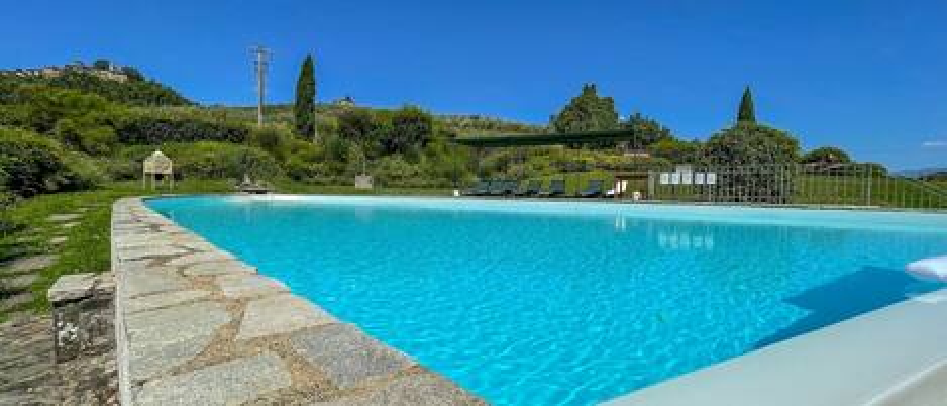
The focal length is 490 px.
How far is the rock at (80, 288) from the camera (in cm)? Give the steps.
Edge pixels: (46, 293), (113, 278)
Real size ≈ 35.5 cm
Size in the image = sqrt((113 - 46)^2 + (293 - 278)^2) = 69 px
Depth = focal length * real size / size in the image = 490 * 35.5 / 69 = 252.1 cm
